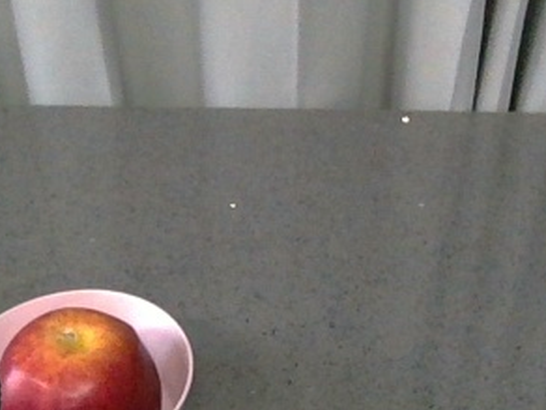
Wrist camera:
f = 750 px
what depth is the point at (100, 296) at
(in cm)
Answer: 41cm.
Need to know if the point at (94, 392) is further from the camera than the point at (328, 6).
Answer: No.
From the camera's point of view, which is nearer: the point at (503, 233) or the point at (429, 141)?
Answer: The point at (503, 233).
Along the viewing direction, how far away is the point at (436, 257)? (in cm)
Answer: 53cm.
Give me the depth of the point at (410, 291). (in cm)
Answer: 49cm.
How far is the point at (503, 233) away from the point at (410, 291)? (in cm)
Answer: 11cm.
